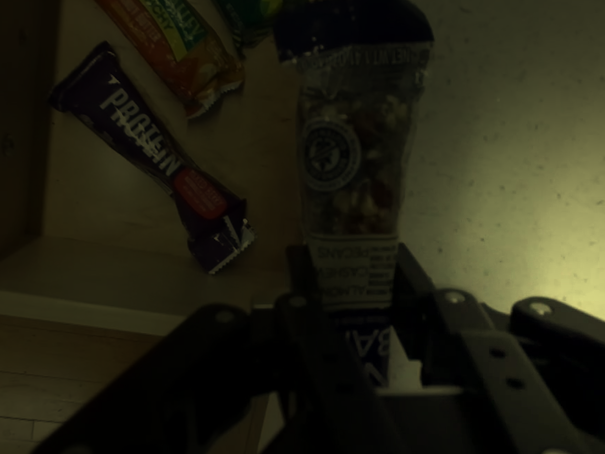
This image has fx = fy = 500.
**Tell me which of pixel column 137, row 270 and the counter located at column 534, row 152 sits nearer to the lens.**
counter located at column 534, row 152

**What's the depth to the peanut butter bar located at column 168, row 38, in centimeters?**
27.9

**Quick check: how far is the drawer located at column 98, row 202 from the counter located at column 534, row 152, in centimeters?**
25.3

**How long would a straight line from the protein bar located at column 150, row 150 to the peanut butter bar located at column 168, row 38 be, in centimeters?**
6.4

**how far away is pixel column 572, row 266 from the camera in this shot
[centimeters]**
21.2

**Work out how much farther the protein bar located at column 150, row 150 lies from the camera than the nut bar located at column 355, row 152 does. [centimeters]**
15.8

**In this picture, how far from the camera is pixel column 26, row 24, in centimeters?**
26.0

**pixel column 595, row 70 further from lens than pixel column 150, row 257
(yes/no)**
no

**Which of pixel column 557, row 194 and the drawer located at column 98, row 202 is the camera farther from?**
drawer located at column 98, row 202

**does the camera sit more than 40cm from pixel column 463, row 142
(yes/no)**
no

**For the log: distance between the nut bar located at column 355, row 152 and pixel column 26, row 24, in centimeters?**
22.6

